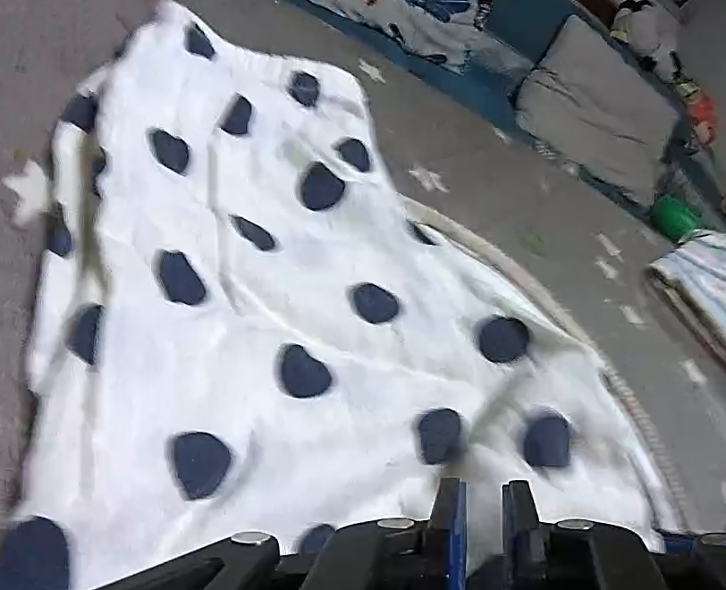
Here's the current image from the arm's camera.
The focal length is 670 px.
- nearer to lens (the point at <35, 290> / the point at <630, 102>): point at <35, 290>
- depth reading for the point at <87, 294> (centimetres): 19
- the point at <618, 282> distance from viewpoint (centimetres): 49
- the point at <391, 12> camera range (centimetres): 169
